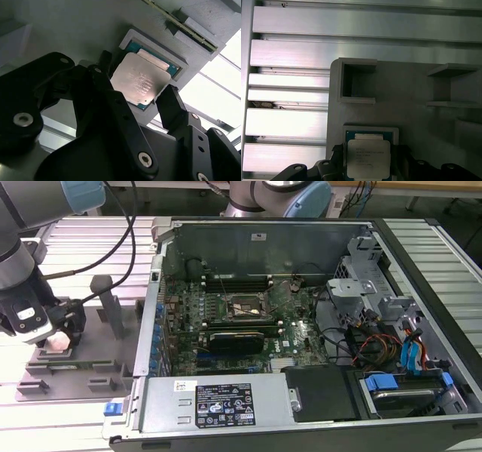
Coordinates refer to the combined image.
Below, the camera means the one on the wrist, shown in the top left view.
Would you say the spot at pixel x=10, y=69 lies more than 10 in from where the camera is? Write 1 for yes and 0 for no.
0
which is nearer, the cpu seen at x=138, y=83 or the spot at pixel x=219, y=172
The spot at pixel x=219, y=172.
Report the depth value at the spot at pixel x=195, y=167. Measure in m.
0.069 m.
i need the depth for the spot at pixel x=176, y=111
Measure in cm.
12.2 cm.
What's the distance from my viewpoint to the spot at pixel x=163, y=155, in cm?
7.7 cm.
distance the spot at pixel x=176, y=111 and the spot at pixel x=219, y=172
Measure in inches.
1.8 in.
